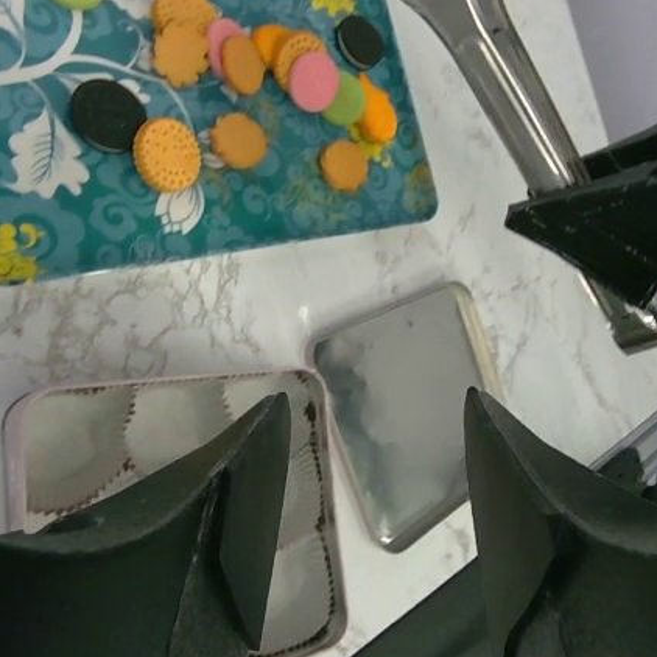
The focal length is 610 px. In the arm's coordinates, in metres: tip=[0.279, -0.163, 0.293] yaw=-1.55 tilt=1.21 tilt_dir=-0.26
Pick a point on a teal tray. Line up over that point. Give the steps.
Teal tray: at (35, 206)
Spot straight below the gripper: (112, 442)
Error right in the image ≈ -0.053 m
Error up in the image ≈ 0.138 m
Image right, in the arm's axes = (cos(yaw), sin(yaw)) = (cos(-1.55), sin(-1.55)) = (0.021, -1.000)
Image up, in the arm's axes = (-sin(yaw), cos(yaw)) = (1.000, 0.021)
Move = error right · image right + error up · image up = -0.053 · (0.021, -1.000) + 0.138 · (1.000, 0.021) = (0.137, 0.056) m
Goal = tip + move = (0.279, -0.163) + (0.137, 0.056) = (0.416, -0.107) m
Distance to move = √(0.137² + 0.056²) = 0.148 m
Lined up before moving (within 0.02 m)? 0.148 ≥ 0.02, so no
